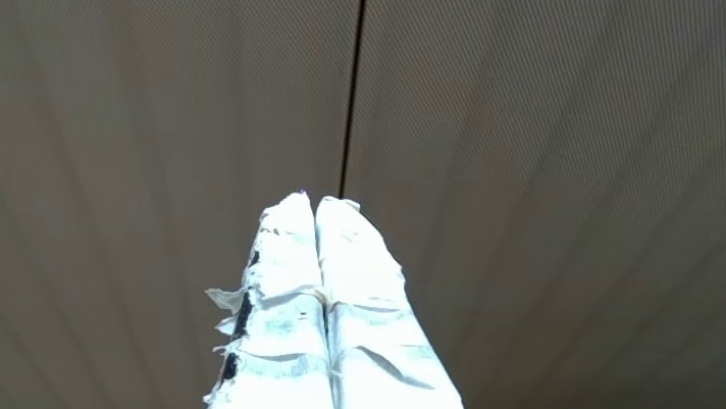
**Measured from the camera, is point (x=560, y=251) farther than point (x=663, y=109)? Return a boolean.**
true

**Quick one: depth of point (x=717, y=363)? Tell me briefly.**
Looks like 61.1 centimetres.

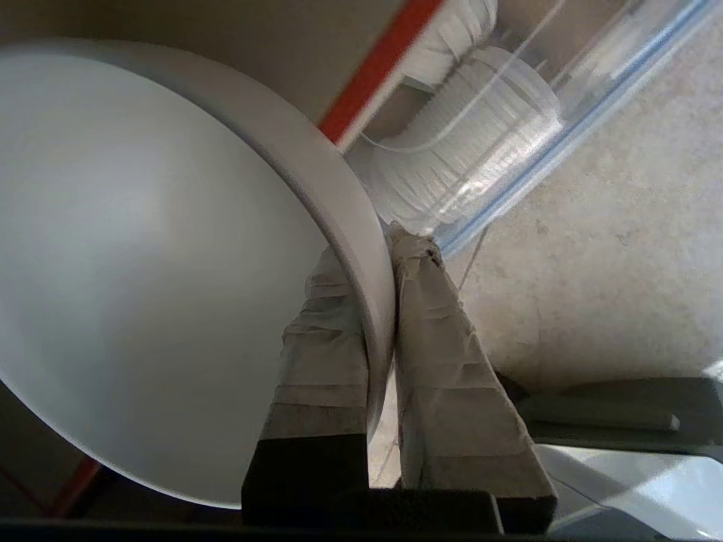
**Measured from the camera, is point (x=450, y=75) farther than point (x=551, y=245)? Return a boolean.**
false

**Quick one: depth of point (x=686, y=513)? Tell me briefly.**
Looks like 43.8 centimetres.

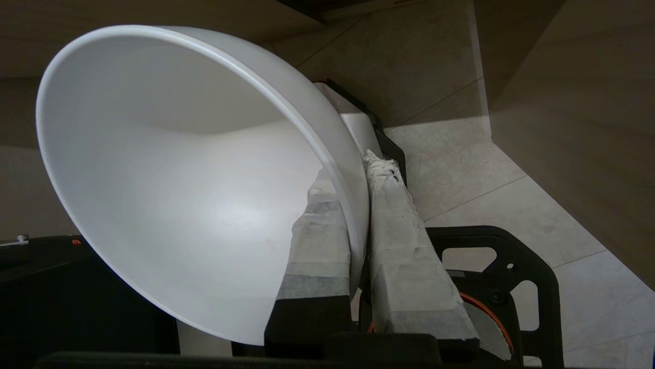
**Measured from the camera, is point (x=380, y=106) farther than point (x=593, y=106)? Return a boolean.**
true

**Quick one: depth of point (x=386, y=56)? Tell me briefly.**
Looks like 98.0 centimetres.

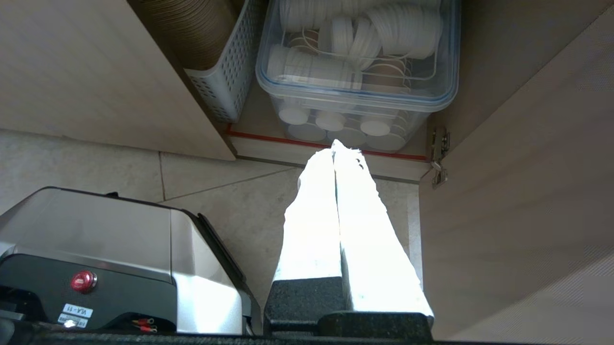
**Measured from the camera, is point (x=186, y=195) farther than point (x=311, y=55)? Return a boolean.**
true

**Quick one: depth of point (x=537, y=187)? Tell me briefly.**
Looks like 28.9 centimetres.

